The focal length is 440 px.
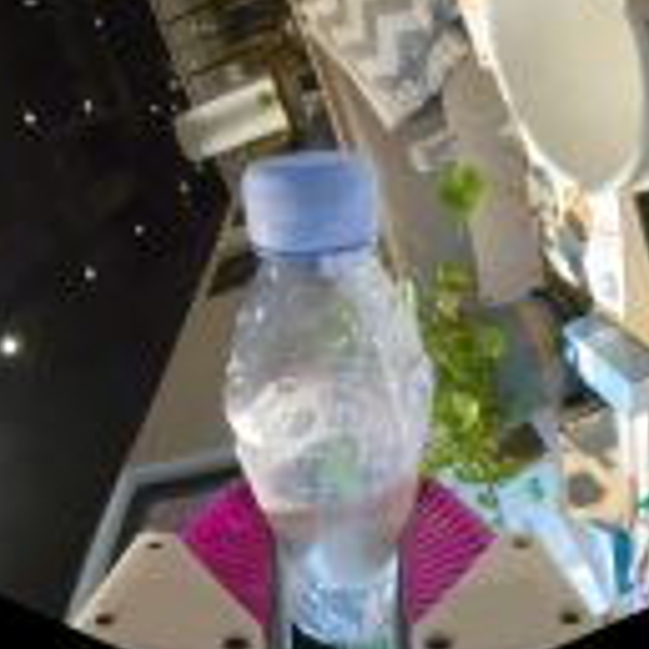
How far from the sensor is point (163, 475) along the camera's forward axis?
6.763ft

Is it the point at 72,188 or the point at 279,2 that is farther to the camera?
the point at 279,2

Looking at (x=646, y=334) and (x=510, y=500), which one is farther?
(x=510, y=500)

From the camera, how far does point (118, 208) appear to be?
13.066 ft

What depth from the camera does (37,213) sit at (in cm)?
281.2

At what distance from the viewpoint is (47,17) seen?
2.846 m

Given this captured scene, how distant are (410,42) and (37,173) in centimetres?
323.3

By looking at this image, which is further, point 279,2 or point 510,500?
point 279,2

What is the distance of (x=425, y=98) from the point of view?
1068 millimetres

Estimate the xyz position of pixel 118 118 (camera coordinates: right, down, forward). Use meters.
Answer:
(-2.342, -2.268, 4.138)

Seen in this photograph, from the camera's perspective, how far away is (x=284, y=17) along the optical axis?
479.9cm

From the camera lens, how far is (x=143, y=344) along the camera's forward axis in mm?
3297

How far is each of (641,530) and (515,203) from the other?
813 millimetres

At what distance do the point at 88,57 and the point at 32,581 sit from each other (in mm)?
4850

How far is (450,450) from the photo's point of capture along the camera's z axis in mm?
426

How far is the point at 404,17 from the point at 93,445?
2.569 m

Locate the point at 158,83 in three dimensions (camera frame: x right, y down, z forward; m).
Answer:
(-2.288, -3.224, 4.990)
